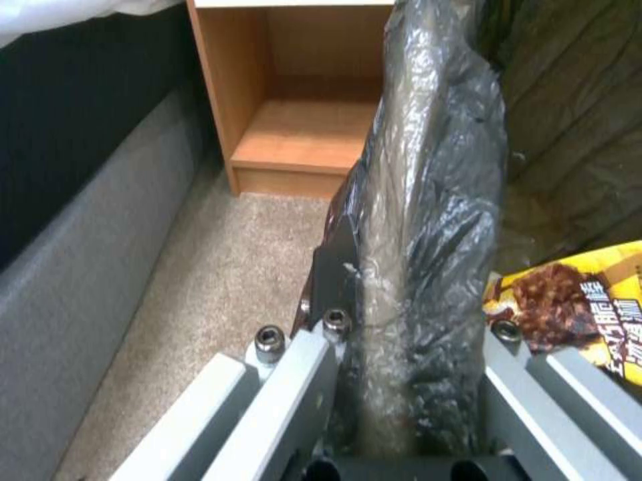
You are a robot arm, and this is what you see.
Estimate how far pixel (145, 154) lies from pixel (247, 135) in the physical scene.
0.200 m.
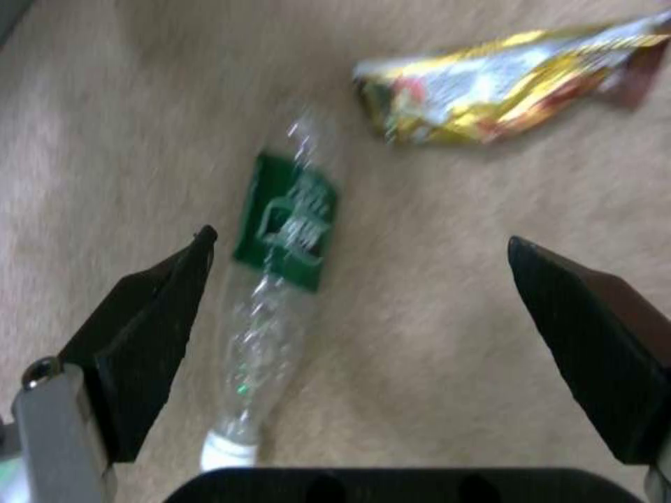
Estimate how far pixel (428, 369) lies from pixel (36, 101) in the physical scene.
0.310 m.
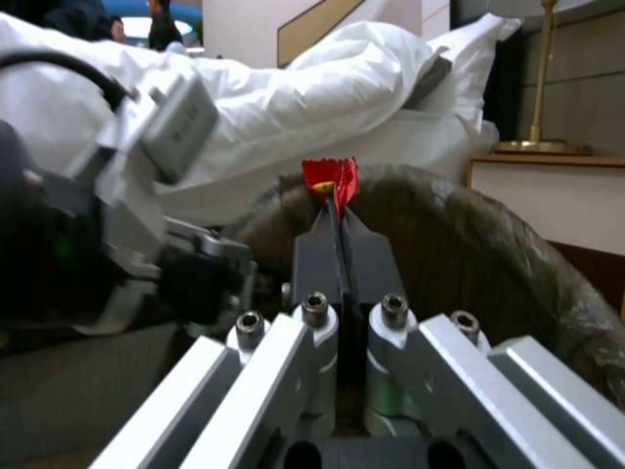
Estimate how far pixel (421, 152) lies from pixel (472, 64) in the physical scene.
0.374 m.
